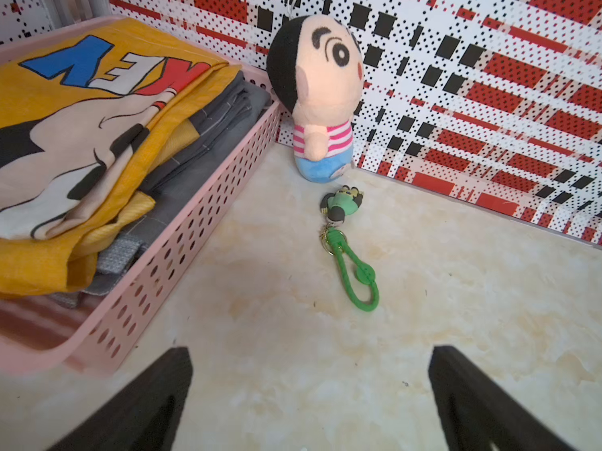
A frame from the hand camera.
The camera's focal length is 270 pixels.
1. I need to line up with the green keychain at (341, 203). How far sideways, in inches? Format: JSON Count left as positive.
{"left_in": -1.5}
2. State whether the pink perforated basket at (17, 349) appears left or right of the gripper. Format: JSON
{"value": "left"}
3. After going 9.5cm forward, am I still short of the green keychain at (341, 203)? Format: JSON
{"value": true}
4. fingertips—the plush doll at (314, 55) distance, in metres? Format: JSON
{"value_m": 0.243}
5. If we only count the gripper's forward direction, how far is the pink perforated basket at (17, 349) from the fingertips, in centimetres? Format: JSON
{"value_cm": 2.1}
